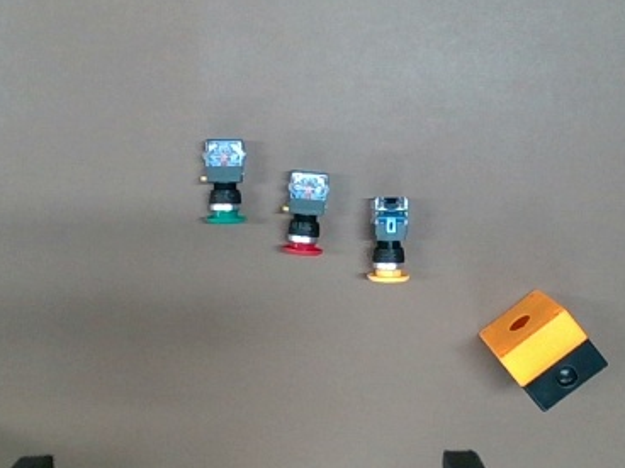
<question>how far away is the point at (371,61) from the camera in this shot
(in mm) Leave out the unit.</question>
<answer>603</answer>
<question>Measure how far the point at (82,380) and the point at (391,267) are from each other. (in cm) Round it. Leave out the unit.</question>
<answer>33</answer>
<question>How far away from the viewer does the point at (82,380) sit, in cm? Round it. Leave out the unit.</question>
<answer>65</answer>
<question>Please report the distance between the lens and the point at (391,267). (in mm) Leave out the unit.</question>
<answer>600</answer>
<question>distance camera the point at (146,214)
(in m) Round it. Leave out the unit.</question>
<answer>0.62</answer>
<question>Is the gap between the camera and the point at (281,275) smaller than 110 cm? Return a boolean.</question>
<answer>True</answer>
